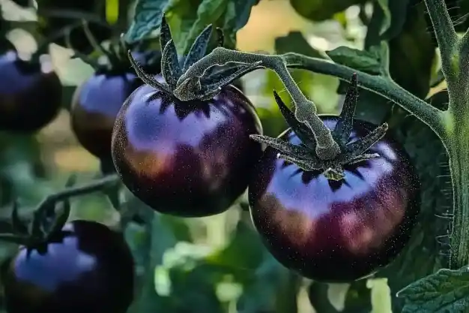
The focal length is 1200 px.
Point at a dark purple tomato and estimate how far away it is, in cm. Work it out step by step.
Position in the image: (336, 210)
Opposite edges: (253, 221), (419, 200)
Apparent size = √((419 − 253)² + (221 − 200)²) = 167 px
Physical size ≈ 4.9 cm
Distance = focal length × physical size / apparent size = 1200 × 4.9 / 167 = 35.2 cm
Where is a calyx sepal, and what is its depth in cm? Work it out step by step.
Position in the image: (339, 135)
Opposite edges: (252, 138), (385, 133)
Apparent size = √((385 − 252)² + (138 − 133)²) = 133 px
Physical size ≈ 3.9 cm
Distance = focal length × physical size / apparent size = 1200 × 3.9 / 133 = 35.2 cm
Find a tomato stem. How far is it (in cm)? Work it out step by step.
Position in the image: (289, 83)
Opposite edges: (211, 52), (340, 151)
Apparent size = √((340 − 211)² + (151 − 52)²) = 163 px
Physical size ≈ 4.8 cm
Distance = focal length × physical size / apparent size = 1200 × 4.8 / 163 = 35.3 cm
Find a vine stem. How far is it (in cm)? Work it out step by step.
Position in the image: (372, 87)
Opposite edges: (284, 54), (441, 118)
Apparent size = √((441 − 284)² + (118 − 54)²) = 170 px
Physical size ≈ 5.3 cm
Distance = focal length × physical size / apparent size = 1200 × 5.3 / 170 = 37.4 cm
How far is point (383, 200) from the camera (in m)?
0.347
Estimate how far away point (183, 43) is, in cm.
39.7
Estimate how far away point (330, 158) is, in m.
0.349
